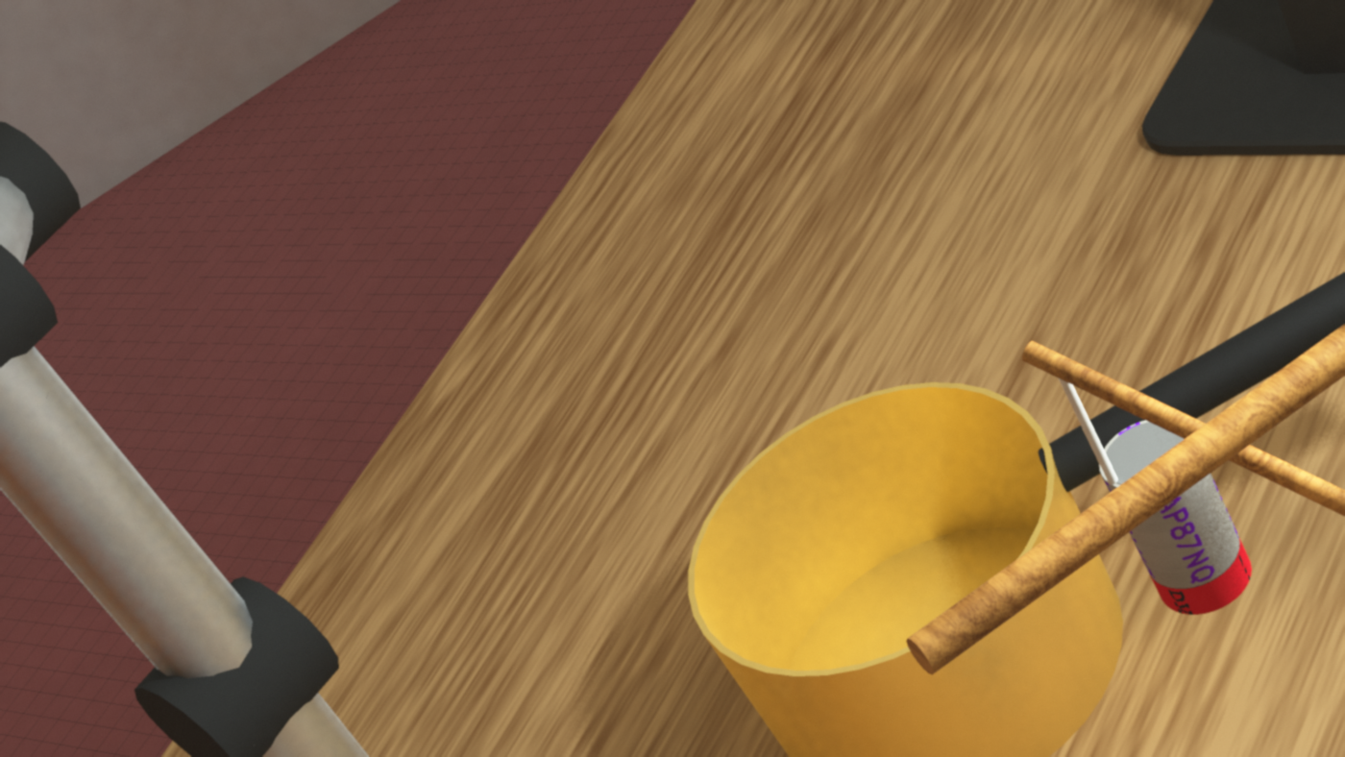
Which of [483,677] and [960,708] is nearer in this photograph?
[960,708]

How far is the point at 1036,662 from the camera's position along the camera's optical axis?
1053 mm

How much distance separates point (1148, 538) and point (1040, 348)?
67 millimetres

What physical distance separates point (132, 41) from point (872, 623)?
295.1cm

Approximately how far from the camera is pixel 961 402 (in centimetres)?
113.6

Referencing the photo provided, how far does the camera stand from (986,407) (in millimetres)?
1127

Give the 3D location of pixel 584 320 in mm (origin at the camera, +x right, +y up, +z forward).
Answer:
(-51, 34, 1480)

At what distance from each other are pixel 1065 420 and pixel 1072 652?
18.9 cm

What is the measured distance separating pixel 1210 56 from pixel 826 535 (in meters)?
0.38

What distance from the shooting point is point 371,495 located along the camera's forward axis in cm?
144.6

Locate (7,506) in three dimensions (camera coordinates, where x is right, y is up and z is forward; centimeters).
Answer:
(-89.8, -17.3, 342.7)

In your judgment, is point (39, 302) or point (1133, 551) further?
point (1133, 551)

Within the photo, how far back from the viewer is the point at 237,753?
1011 millimetres

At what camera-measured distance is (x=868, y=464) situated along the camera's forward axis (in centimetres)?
117.7

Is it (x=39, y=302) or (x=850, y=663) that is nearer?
(x=39, y=302)

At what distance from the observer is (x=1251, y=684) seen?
3.474 ft

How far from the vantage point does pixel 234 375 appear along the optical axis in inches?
134.42
